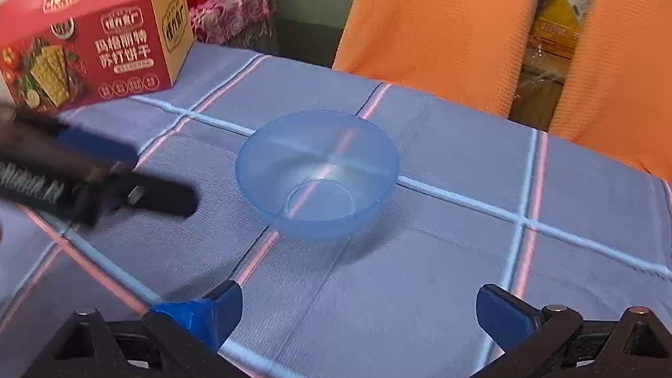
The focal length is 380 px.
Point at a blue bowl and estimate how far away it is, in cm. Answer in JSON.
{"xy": [317, 175], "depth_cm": 27.4}
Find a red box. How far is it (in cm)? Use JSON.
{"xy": [101, 28], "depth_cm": 28.7}
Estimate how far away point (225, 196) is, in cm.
25.6
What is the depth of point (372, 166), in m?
0.255
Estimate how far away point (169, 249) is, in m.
0.224
